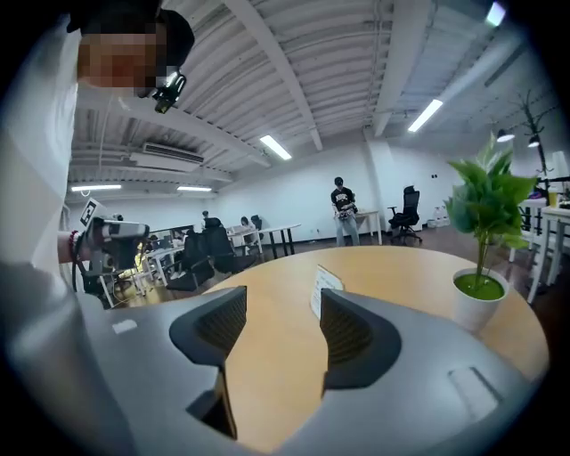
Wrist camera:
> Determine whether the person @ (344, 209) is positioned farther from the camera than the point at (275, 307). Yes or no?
Yes
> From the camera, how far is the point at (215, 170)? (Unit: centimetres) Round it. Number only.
431
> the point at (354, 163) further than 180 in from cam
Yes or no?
No
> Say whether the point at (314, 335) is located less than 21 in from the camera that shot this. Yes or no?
Yes
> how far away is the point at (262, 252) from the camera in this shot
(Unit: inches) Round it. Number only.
161
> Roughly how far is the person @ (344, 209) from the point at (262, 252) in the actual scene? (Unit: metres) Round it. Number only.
2.68
